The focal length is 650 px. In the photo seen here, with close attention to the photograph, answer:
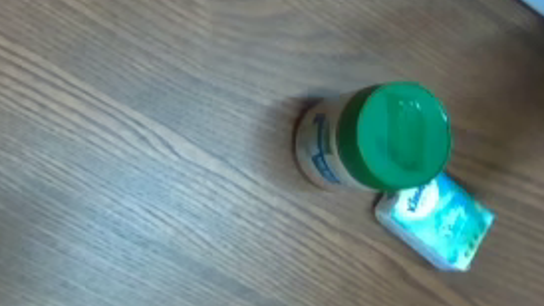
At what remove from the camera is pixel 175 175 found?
0.433 metres

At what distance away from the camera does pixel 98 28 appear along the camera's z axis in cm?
41.8

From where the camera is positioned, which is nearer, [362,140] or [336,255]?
[362,140]

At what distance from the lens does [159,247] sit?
425 mm

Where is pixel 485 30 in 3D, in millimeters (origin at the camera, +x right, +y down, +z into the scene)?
(163, -95, 545)

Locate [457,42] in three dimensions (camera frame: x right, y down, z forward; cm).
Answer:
(13.9, -8.5, 53.4)

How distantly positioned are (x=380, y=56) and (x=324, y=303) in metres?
0.186

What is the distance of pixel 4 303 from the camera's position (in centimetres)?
38.1

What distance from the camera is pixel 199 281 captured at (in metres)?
0.435

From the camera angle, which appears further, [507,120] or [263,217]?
[507,120]

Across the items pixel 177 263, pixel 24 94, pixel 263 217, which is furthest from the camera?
pixel 263 217

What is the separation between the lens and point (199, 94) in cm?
44.4

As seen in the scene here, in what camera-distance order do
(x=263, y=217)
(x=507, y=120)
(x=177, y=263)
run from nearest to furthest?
1. (x=177, y=263)
2. (x=263, y=217)
3. (x=507, y=120)

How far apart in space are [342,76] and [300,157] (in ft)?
0.239

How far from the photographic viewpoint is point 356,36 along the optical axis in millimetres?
498

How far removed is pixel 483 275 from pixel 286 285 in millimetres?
164

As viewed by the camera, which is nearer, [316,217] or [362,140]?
[362,140]

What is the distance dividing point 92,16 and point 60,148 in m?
0.090

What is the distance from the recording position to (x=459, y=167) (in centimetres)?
52.6

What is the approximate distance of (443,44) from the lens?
0.529 m

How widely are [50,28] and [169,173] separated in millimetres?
124

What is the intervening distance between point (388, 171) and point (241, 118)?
0.363 ft

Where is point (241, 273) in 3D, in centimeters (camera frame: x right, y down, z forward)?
(-2.3, 8.3, 44.7)
